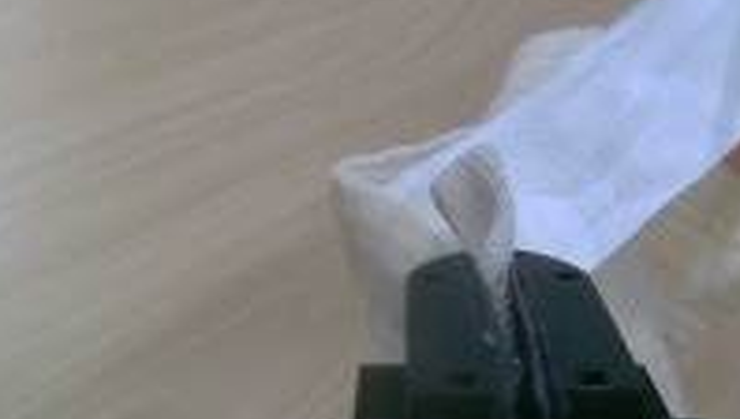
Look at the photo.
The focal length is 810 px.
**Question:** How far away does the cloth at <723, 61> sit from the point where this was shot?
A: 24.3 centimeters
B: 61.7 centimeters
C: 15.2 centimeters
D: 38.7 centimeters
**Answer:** C: 15.2 centimeters

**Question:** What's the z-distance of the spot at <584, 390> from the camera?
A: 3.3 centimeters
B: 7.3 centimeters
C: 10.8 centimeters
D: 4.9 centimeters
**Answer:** B: 7.3 centimeters

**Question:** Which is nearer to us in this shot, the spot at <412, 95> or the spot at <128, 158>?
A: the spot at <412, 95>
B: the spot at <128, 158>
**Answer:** B: the spot at <128, 158>

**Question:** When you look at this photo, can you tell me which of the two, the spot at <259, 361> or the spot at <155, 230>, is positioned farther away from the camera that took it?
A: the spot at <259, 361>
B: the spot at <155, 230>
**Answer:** B: the spot at <155, 230>

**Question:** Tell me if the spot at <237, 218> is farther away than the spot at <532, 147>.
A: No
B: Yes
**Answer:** B: Yes

